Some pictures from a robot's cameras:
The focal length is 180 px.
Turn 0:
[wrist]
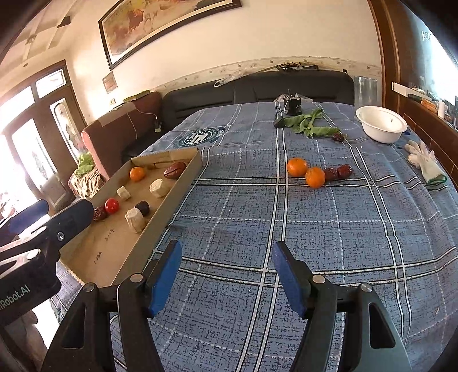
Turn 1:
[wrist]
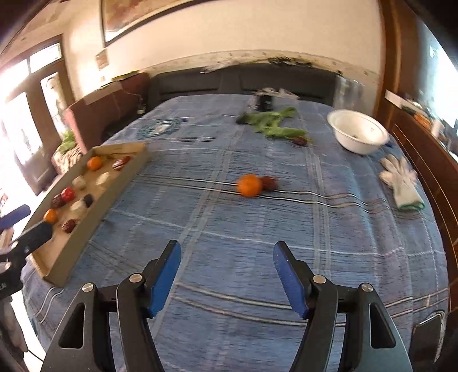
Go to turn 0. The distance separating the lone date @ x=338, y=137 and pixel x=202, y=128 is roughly 403 millimetres.
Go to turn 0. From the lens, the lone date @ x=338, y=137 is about 313 millimetres away.
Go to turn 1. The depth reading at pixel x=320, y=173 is 254 millimetres.
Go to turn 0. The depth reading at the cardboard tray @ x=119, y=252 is 215 millimetres.
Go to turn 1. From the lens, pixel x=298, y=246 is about 179 millimetres away.
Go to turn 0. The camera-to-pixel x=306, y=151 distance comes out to 299 millimetres.
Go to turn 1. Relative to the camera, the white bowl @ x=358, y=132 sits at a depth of 320 millimetres.
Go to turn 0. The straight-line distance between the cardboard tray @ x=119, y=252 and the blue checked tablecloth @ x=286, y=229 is 231 millimetres.
